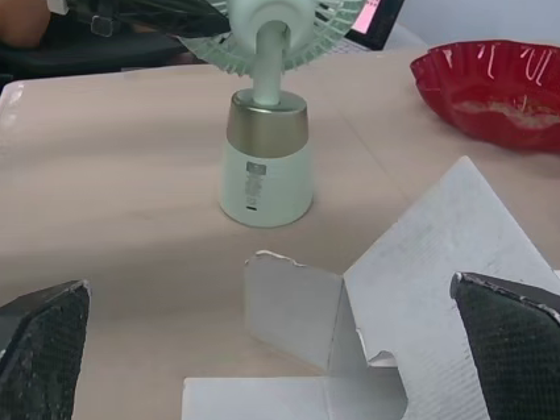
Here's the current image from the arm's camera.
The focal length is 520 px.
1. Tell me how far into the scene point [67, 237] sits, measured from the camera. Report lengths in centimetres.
About 40.5 cm
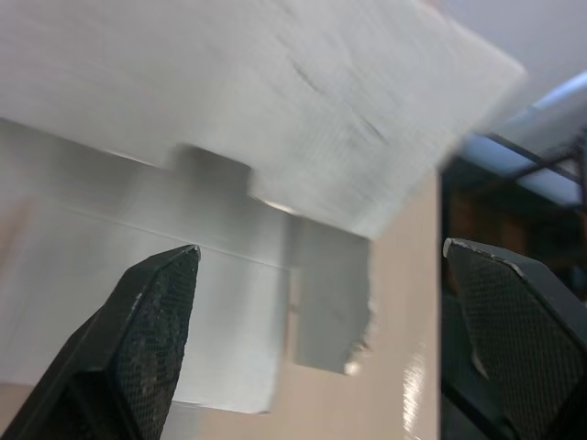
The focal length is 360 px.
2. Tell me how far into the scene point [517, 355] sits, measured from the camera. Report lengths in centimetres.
About 7.0 cm
